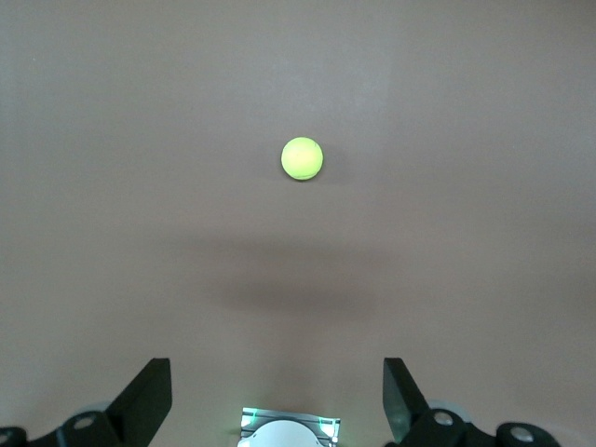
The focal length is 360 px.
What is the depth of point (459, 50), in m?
0.56
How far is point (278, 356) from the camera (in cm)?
68.1
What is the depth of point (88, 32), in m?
0.57
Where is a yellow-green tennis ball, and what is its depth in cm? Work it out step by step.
Position in the image: (301, 154)
Opposite edges: (302, 137), (302, 180)
Apparent span = 180 - 137 = 43 px
Actual span ≈ 6.6 cm
Distance from the camera = focal length × actual span / apparent span = 360 × 6.6 / 43 = 55.3 cm
